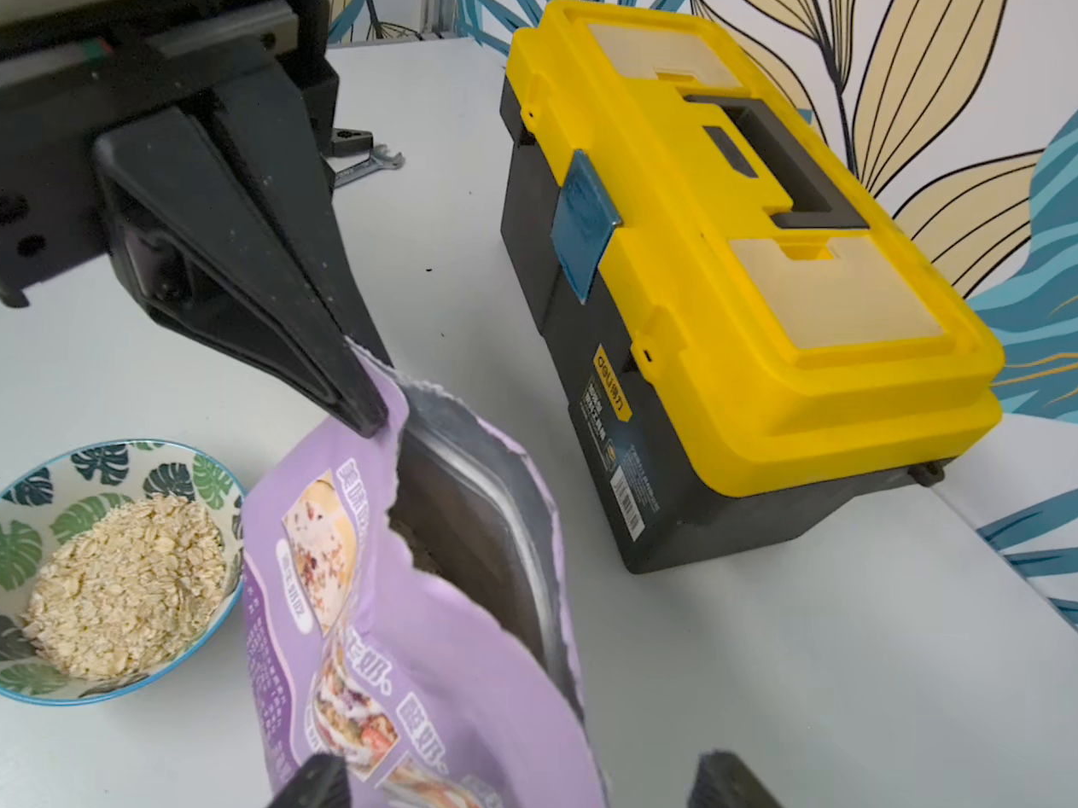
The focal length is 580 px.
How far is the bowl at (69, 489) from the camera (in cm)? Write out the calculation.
True size ~ 12.0 cm
Edges: (92, 444), (92, 702)
Size in the image = 702 - 444 = 258 px
Depth = focal length * true size / size in the image = 580 * 12.0 / 258 = 27.0 cm
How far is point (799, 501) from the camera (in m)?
0.31
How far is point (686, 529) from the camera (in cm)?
31.5
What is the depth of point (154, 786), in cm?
26.9
